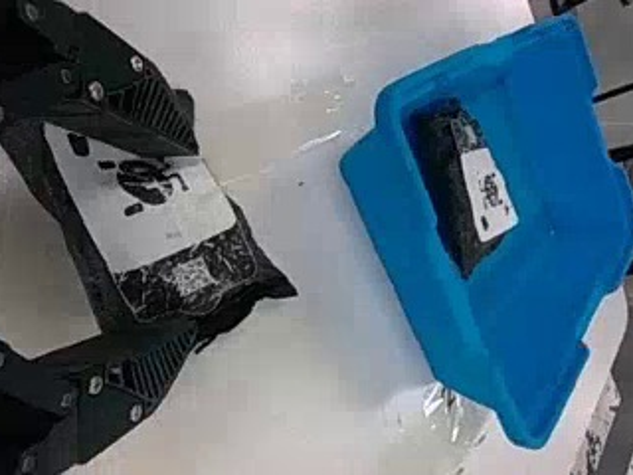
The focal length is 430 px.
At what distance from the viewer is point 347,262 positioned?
11.17 inches

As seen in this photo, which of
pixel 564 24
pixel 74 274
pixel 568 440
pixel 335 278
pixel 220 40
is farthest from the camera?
pixel 568 440

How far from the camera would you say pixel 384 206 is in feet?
0.875

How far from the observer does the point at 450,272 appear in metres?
0.241

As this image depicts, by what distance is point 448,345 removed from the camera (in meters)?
0.280

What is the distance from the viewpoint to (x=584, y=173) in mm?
434

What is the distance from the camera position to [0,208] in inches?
6.89

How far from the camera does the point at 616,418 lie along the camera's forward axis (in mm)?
2355

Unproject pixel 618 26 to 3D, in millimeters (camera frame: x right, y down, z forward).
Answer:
(2437, -1706, 3319)

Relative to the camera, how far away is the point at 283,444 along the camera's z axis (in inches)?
9.48

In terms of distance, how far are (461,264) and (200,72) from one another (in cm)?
22.0

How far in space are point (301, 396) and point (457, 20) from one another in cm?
36.5

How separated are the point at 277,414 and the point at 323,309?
6.6 cm

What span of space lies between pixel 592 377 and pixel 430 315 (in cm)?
35.2

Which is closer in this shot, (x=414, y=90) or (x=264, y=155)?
(x=414, y=90)

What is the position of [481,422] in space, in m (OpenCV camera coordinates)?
(0.138, 0.154, 0.351)

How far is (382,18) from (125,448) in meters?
0.330

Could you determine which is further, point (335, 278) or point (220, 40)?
point (335, 278)

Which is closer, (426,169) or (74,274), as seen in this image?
(74,274)

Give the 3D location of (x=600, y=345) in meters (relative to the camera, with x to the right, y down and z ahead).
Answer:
(0.358, 0.136, 0.522)

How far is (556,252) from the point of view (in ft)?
1.436

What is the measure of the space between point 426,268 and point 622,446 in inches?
115.35

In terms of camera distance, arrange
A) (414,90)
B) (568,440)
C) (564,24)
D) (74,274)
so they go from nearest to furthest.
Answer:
1. (74,274)
2. (414,90)
3. (564,24)
4. (568,440)
